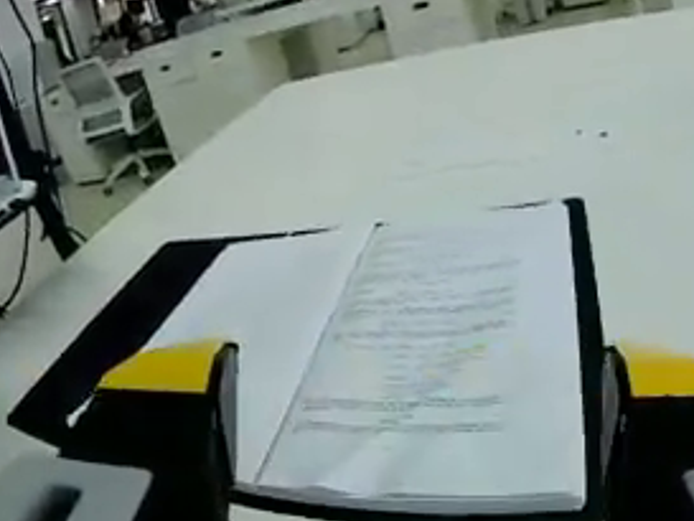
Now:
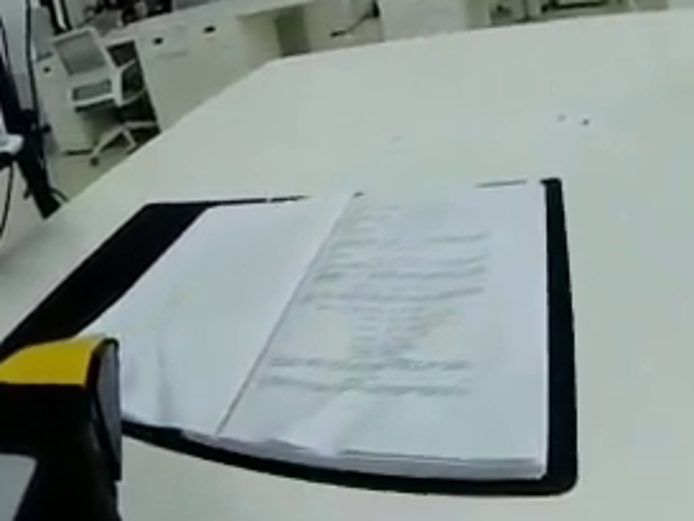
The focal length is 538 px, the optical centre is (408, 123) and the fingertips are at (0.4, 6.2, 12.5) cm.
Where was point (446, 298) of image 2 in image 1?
[475, 331]
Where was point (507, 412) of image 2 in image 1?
[543, 445]
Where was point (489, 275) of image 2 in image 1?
[518, 305]
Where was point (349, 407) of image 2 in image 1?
[385, 449]
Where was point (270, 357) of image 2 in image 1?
[304, 399]
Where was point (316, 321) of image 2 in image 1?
[347, 361]
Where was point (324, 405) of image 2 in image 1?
[360, 447]
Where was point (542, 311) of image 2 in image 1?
[573, 339]
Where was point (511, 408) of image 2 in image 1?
[547, 440]
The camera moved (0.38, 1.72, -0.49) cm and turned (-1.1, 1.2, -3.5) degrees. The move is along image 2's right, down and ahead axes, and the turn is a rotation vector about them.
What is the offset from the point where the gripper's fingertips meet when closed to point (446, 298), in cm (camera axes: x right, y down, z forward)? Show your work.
In image 1: (475, 331)
Lens distortion: too large to triangulate
Depth ≈ 34.7 cm
Right of the camera ≈ 2.5 cm
Down from the camera ≈ 11.8 cm
Offset = (right, down, depth) − fingertips = (2.5, 11.8, 34.7) − (0.4, 6.2, 12.5) = (2.1, 5.6, 22.2) cm
Would closing now pinch that exact spot? no
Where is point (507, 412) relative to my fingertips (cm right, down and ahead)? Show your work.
In image 1: (543, 445)
Lens distortion: too large to triangulate
Depth ≈ 24.6 cm
Right of the camera ≈ 5.1 cm
Down from the camera ≈ 15.0 cm
Offset = (right, down, depth) − fingertips = (5.1, 15.0, 24.6) − (0.4, 6.2, 12.5) = (4.7, 8.8, 12.1) cm
Would closing now pinch that exact spot? no
